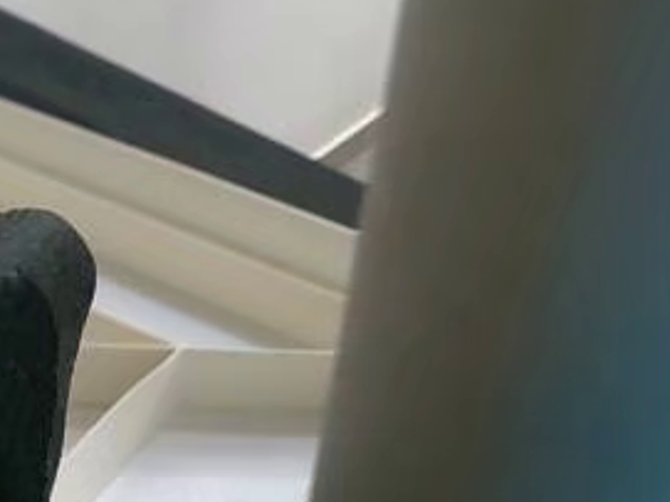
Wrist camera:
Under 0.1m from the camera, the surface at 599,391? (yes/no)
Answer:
yes
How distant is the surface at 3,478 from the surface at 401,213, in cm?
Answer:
Somewhere around 3.5cm.
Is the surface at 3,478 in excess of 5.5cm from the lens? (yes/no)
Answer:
yes
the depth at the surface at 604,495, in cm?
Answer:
It's about 6.5cm away.
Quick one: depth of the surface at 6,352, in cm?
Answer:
Looks like 7.7cm.
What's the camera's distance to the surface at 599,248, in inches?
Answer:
Roughly 2.3in from the viewpoint.
